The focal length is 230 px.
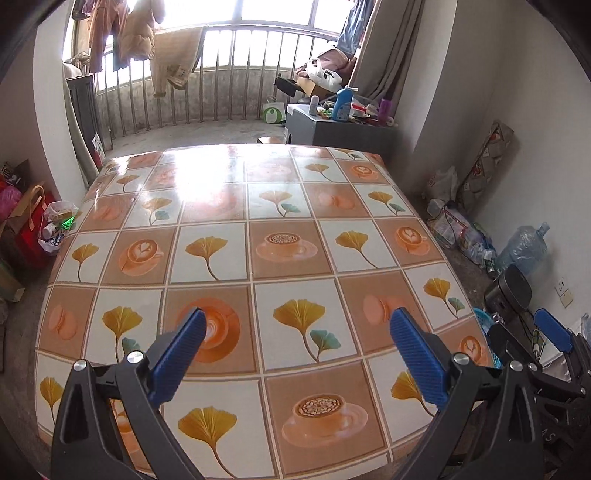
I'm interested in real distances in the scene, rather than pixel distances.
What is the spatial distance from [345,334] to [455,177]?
1.476 metres

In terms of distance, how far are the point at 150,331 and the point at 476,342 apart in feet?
1.237

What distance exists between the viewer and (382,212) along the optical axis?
0.355m

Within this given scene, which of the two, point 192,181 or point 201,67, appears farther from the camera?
point 201,67

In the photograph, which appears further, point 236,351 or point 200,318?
point 236,351

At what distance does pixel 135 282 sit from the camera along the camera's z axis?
211 millimetres

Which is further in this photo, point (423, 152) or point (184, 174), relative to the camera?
point (423, 152)

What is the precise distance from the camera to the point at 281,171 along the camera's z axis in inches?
15.89

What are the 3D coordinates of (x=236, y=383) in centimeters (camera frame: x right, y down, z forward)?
(-5.0, 11.4, 16.5)

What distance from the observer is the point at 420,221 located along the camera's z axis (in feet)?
1.161

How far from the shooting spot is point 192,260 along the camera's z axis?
0.246 metres

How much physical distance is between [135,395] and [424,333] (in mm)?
110

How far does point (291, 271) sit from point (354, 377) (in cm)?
13.3

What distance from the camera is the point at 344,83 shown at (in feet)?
3.995

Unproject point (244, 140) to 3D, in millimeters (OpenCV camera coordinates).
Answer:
(-393, -829, 1572)

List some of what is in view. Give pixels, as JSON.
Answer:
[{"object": "blue plastic basket", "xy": [488, 325]}]

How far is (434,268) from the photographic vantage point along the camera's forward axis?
0.283 meters

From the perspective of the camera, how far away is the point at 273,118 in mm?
1920
